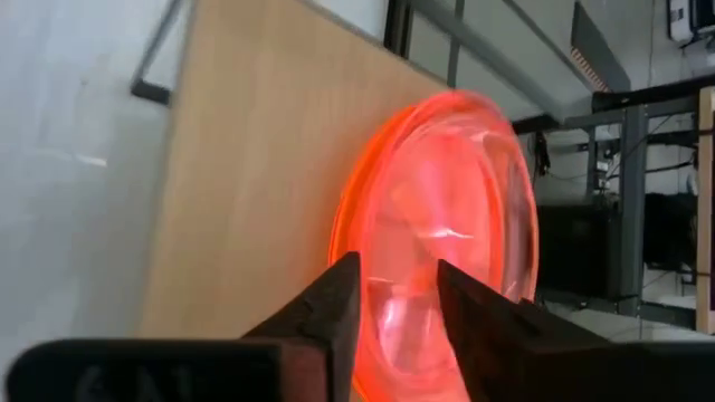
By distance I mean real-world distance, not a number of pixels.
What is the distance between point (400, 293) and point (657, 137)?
2.980 metres

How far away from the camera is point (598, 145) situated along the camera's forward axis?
2560 mm

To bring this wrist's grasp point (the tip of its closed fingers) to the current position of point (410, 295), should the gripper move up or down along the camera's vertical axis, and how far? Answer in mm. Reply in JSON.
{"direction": "down", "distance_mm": 22}

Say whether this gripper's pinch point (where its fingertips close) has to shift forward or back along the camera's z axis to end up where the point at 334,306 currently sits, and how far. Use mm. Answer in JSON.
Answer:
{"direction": "back", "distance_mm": 38}

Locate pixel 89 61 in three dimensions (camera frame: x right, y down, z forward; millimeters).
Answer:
(-159, -83, 211)

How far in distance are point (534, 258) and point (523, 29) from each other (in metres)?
2.631

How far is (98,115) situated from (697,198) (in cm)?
262.7

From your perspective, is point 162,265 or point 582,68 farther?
point 582,68

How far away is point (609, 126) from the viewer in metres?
2.496

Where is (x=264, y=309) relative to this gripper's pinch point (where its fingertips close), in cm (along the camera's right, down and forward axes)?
(-4.4, 1.8, 1.6)

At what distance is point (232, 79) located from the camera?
11.8 cm

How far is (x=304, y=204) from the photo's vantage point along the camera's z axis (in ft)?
0.443

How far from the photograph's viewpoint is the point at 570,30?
280.8 centimetres

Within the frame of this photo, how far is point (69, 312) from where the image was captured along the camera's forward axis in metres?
0.204

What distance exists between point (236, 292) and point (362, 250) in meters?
0.046

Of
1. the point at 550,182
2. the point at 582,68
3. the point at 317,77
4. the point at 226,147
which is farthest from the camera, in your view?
the point at 582,68

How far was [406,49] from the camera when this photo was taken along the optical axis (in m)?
0.358

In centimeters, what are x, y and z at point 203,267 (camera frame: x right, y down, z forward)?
(-4.9, 2.0, 11.3)

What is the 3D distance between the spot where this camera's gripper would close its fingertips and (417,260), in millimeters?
56

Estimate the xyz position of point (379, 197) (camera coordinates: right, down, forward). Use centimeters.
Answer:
(0.7, -0.3, 14.4)

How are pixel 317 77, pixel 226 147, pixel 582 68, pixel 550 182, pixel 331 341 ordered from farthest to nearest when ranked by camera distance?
pixel 582 68 > pixel 550 182 > pixel 317 77 > pixel 226 147 > pixel 331 341

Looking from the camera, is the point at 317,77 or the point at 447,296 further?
the point at 317,77

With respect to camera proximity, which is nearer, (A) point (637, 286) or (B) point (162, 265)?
(B) point (162, 265)

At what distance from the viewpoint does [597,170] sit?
2498mm

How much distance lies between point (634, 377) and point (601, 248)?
2.285 metres

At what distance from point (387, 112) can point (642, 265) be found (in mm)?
2364

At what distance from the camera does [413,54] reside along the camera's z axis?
0.392m
